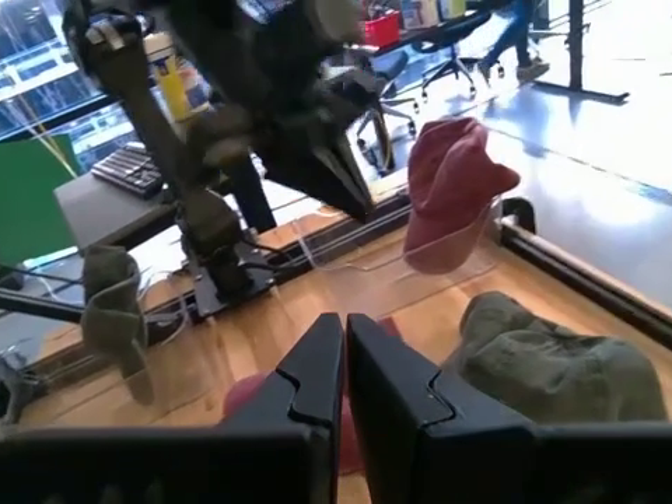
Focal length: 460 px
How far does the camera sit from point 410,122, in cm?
340.2 centimeters.
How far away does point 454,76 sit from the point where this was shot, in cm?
395.8 centimeters.
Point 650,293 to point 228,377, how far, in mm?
1601 millimeters.
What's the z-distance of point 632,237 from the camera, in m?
1.874 meters.
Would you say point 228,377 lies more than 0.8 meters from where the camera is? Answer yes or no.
No.
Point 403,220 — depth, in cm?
75.9 centimeters.
